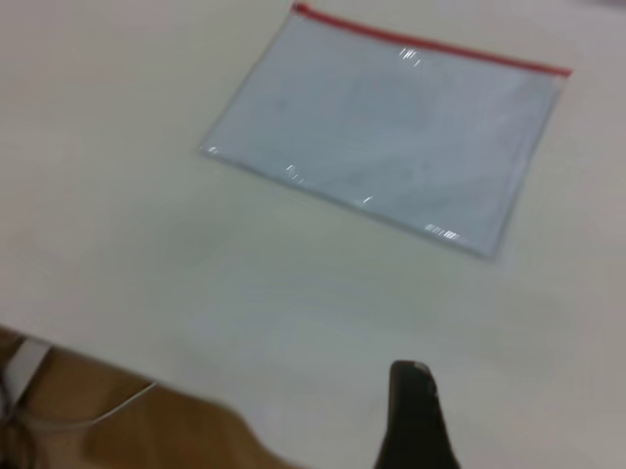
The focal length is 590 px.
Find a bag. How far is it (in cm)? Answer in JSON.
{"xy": [391, 138], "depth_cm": 61.3}
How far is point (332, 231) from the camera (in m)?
0.56
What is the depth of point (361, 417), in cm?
47.8
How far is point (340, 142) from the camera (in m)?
0.61
